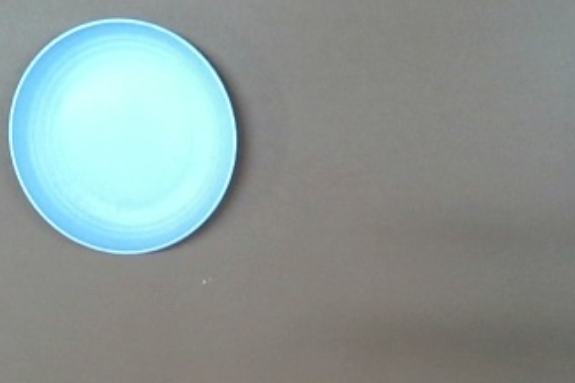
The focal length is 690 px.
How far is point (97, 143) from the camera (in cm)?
61.0
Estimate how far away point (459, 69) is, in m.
0.58
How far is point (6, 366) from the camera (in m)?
0.67
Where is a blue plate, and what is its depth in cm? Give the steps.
Pixel: (120, 117)
Edges: (122, 20), (122, 253)
Apparent size = 253 - 20 = 233 px
Real size: about 19.9 cm
Depth = focal length * real size / apparent size = 690 * 19.9 / 233 = 58.9 cm
